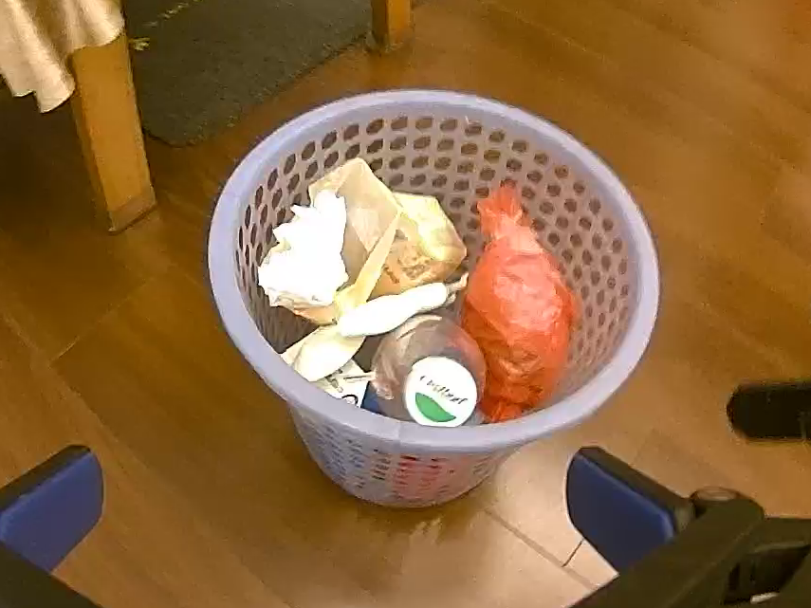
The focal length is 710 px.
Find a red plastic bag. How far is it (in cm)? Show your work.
Location: (521, 306)
Endpoints: (465, 297), (576, 313)
Size in the image = sqrt((576 - 465)^2 + (313 - 297)^2) = 112 px
Real size: about 6.9 cm
Distance = focal length * real size / size in the image = 710 * 6.9 / 112 = 43.7 cm
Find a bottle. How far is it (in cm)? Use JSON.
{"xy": [431, 370], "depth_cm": 30.9}
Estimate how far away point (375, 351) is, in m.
0.389
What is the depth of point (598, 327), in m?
0.383
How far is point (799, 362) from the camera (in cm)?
55.7
